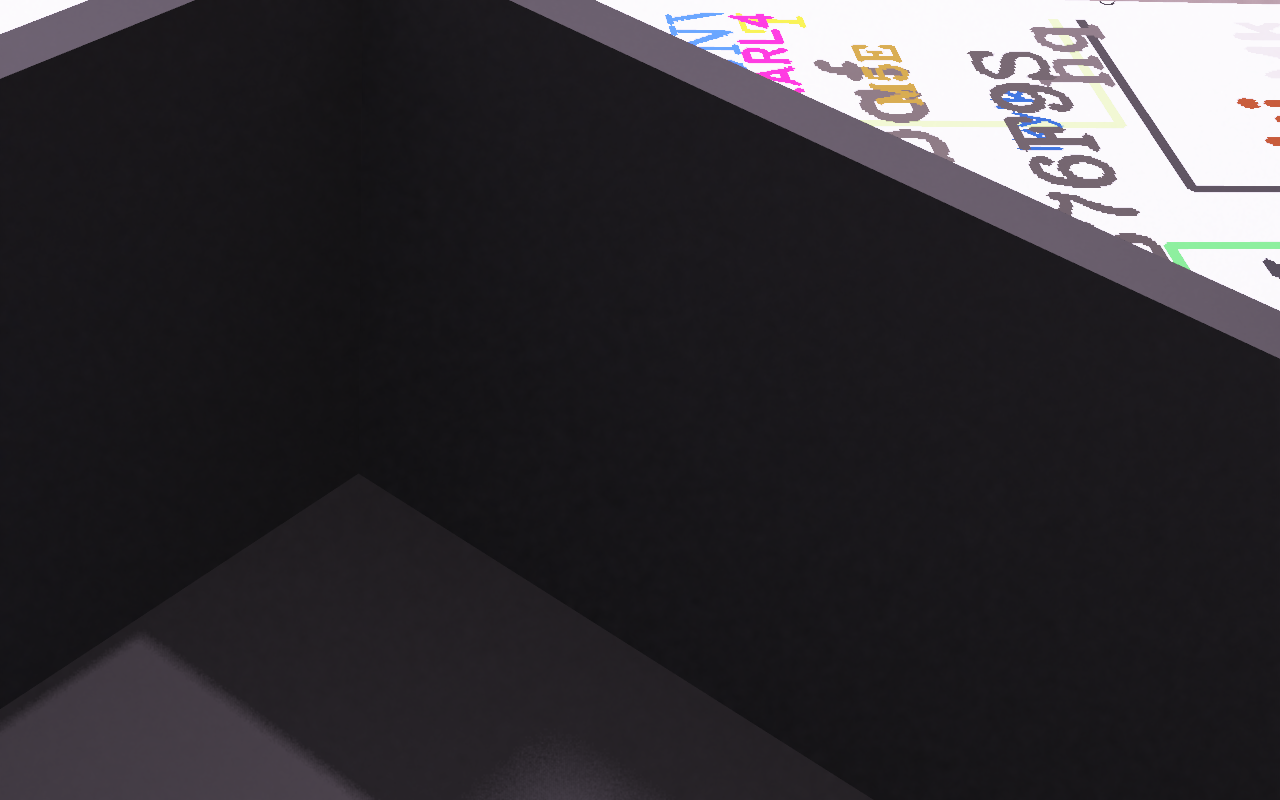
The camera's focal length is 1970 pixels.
Which is the more distant of pixel 218,81 and pixel 465,582?
A: pixel 218,81 B: pixel 465,582
B
How far does pixel 744,647 lie from the point of view of this shot?
A: 0.34 m B: 0.20 m C: 0.59 m
A
Tell me how far into the scene pixel 1249,278 sits, measured from the camera.
A: 0.18 m B: 0.30 m C: 0.11 m D: 0.49 m
D
From where this photo was taken, how far away is pixel 309,550?
A: 0.24 m B: 0.38 m
B
Is the camera closer to pixel 613,143 than to pixel 60,2?
A: Yes B: No
A
